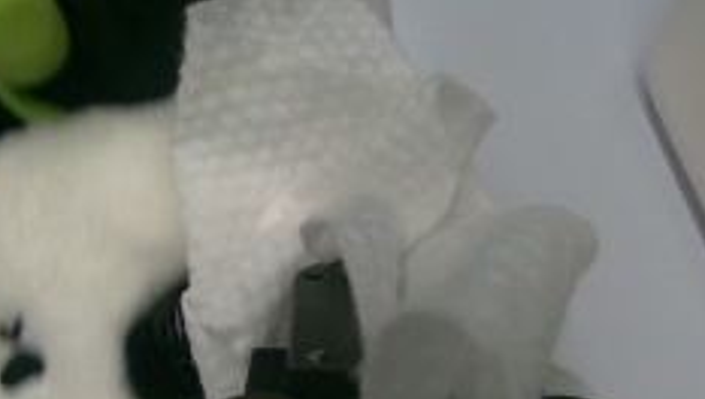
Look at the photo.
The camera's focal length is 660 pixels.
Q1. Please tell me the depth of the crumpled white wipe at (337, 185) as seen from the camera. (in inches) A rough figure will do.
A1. 4

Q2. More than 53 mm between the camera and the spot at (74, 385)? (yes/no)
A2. yes

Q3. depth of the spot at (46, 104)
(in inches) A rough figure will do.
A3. 5

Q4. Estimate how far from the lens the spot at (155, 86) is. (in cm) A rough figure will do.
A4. 12

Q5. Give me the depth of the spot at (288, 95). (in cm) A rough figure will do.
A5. 10

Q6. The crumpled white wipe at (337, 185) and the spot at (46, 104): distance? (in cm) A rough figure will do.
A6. 7

